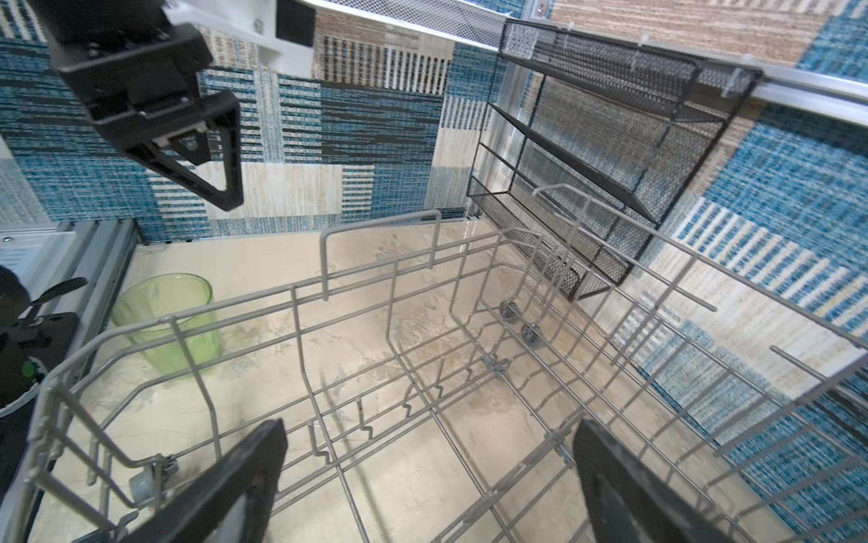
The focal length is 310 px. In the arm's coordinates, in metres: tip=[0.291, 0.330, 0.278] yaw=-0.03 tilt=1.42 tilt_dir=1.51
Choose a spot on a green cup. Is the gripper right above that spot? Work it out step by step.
Green cup: at (170, 292)
Spot straight below the gripper: below the image
Gap right in the image ≈ -0.270 m
Gap up in the image ≈ 0.232 m
Image right, in the arm's axes = (cos(yaw), sin(yaw)) = (cos(-0.03), sin(-0.03)) = (1.000, -0.030)
Image up, in the arm's axes = (-sin(yaw), cos(yaw)) = (0.030, 1.000)
Move = gap right · image right + gap up · image up = -0.270 · (1.000, -0.030) + 0.232 · (0.030, 1.000) = (-0.263, 0.240) m
Goal = tip + move = (0.291, 0.330) + (-0.263, 0.240) = (0.028, 0.570) m
Distance to move = √((-0.263)² + 0.240²) = 0.356 m
Lined up (within 0.02 m)? 0.356 ≥ 0.02, so no
